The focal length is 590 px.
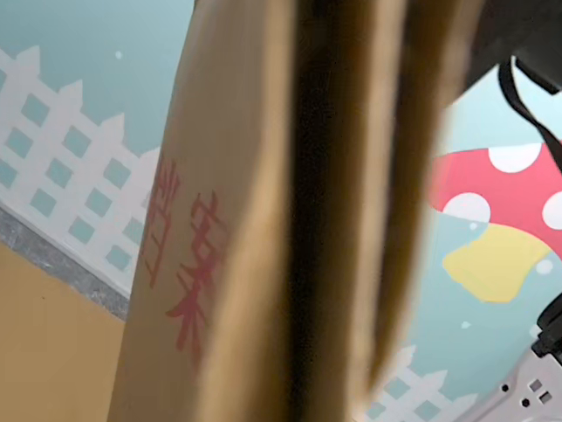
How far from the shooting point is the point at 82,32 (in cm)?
70.1

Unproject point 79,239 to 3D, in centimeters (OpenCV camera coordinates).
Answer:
(-27.8, 3.9, 79.4)

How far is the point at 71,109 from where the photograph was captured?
73.2 cm

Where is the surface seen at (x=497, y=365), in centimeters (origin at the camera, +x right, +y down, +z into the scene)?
(29.7, 20.2, 80.9)

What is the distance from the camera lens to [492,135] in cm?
70.0

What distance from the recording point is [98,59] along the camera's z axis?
71.0cm

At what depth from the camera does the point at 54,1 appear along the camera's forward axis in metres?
0.69

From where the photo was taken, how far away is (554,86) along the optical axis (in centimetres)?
18.3

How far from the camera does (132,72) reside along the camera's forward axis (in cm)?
71.0

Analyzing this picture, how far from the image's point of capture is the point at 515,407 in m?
0.46

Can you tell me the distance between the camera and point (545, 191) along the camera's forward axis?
719 millimetres
